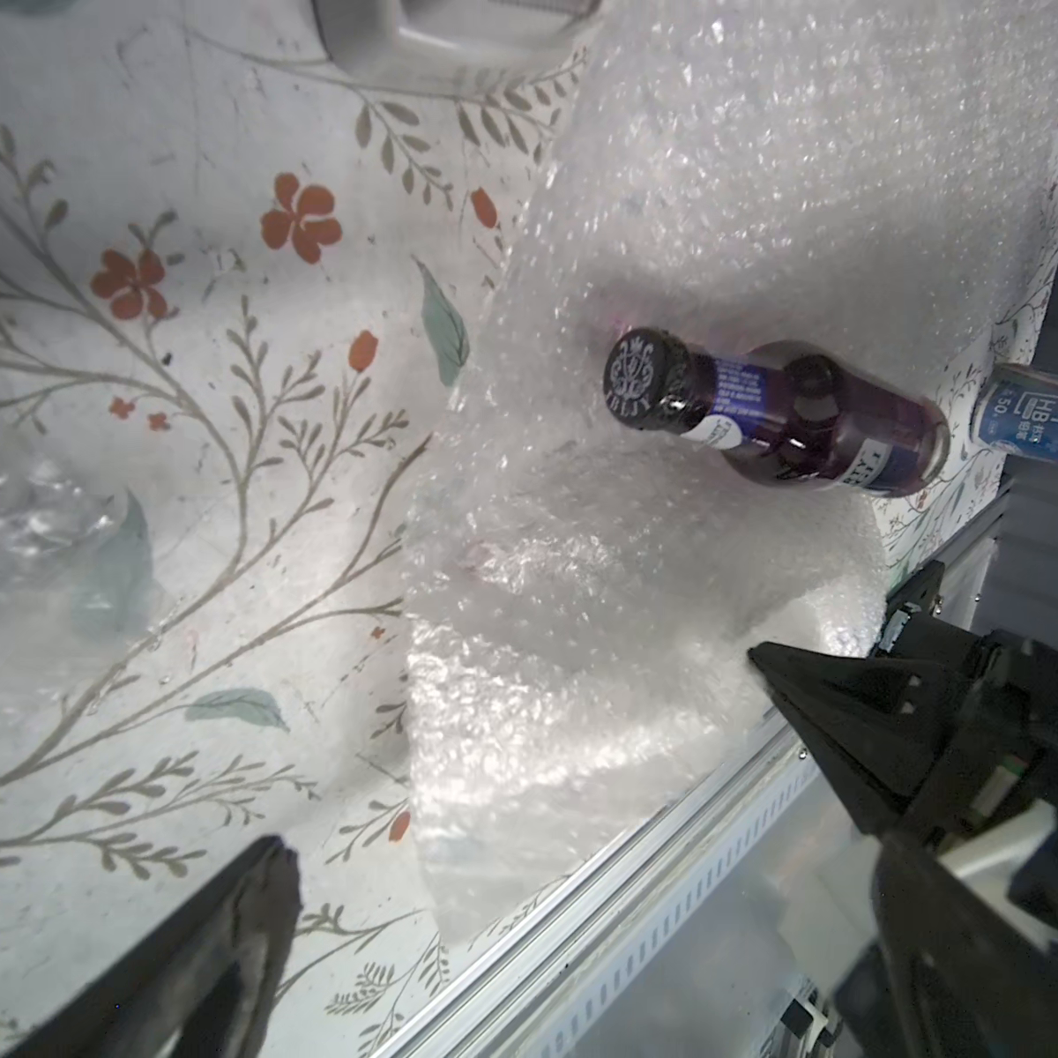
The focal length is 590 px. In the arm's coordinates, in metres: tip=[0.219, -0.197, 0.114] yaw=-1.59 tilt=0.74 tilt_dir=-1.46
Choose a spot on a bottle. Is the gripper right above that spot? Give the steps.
Bottle: at (805, 424)
Spot straight below the gripper: (334, 617)
Error right in the picture ≈ 0.145 m
Error up in the picture ≈ 0.037 m
Picture right, in the arm's axes = (cos(yaw), sin(yaw)) = (cos(-1.59), sin(-1.59)) = (-0.019, -1.000)
Picture up, in the arm's axes = (-sin(yaw), cos(yaw)) = (1.000, -0.019)
Move = error right × picture right + error up × picture up = 0.145 × (-0.019, -1.000) + 0.037 × (1.000, -0.019) = (0.034, -0.146) m
Target = tip + move = (0.219, -0.197) + (0.034, -0.146) = (0.253, -0.343) m
Distance to move = √(0.034² + (-0.146)²) = 0.150 m
Lined up (within 0.02 m)? 0.150 ≥ 0.02, so no
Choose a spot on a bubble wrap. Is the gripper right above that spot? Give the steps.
Bubble wrap: at (800, 174)
Spot straight below the gripper: (334, 617)
Error right in the picture ≈ 0.207 m
Error up in the picture ≈ 0.117 m
Picture right, in the arm's axes = (cos(yaw), sin(yaw)) = (cos(-1.59), sin(-1.59)) = (-0.019, -1.000)
Picture up, in the arm's axes = (-sin(yaw), cos(yaw)) = (1.000, -0.019)
Move = error right × picture right + error up × picture up = 0.207 × (-0.019, -1.000) + 0.117 × (1.000, -0.019) = (0.113, -0.209) m
Target = tip + move = (0.219, -0.197) + (0.113, -0.209) = (0.332, -0.406) m
Distance to move = √(0.113² + (-0.209)²) = 0.238 m
Lined up (within 0.02 m)? 0.238 ≥ 0.02, so no
